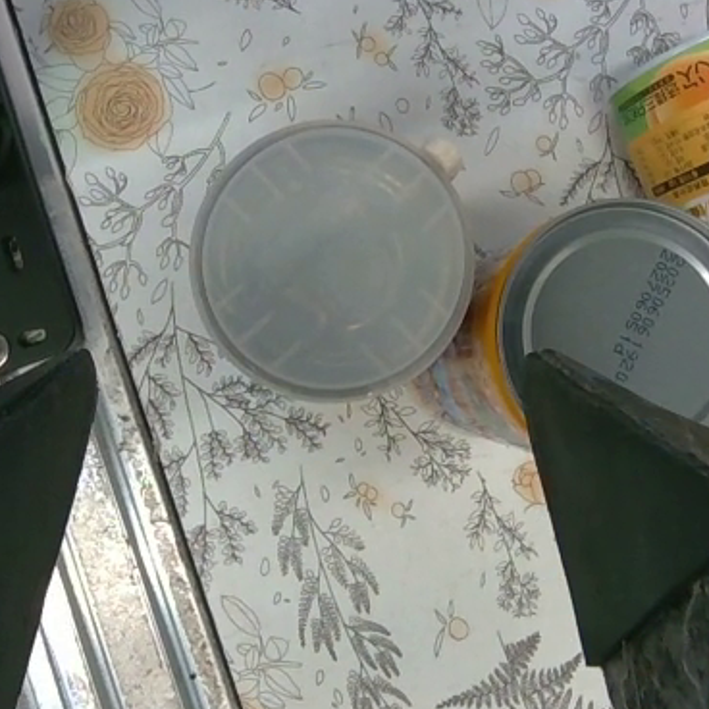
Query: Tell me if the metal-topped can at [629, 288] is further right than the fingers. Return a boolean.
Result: True
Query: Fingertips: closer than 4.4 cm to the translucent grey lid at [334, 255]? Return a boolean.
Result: True
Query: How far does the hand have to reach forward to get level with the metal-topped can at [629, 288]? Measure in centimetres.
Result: Approximately 2.8 cm.
